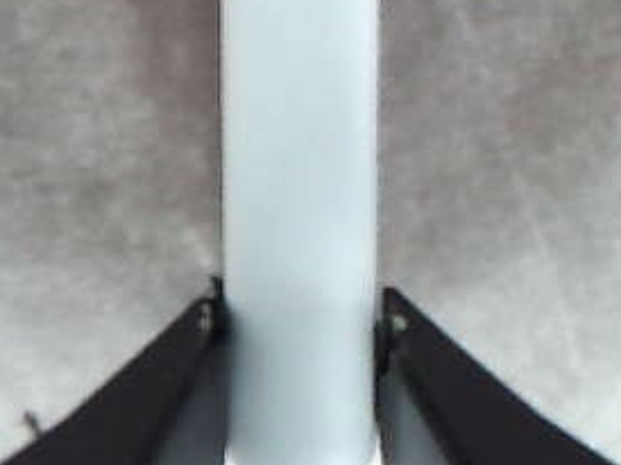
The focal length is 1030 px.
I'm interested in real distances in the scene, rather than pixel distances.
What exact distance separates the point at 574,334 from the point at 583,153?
0.094ft

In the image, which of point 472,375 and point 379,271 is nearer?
point 472,375

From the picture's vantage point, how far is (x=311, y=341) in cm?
11.9

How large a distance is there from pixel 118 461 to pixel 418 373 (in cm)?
3.3

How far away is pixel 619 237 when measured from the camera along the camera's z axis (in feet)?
0.522

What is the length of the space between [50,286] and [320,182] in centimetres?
5.6

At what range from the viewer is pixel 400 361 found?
0.112 meters

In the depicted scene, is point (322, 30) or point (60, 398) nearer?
point (322, 30)

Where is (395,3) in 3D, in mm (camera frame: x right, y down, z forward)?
(13, -34, 150)

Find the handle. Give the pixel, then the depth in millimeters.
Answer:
(298, 23), 112 millimeters

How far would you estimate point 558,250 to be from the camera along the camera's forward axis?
0.159 metres

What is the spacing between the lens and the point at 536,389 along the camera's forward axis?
0.540 ft

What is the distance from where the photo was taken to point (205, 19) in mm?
144

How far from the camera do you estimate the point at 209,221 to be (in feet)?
0.498

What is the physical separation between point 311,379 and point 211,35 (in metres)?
0.053

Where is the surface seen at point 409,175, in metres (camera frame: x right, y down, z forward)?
(0.015, -0.009, 0.156)

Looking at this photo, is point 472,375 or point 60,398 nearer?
point 472,375

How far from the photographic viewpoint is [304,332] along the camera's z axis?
119 millimetres
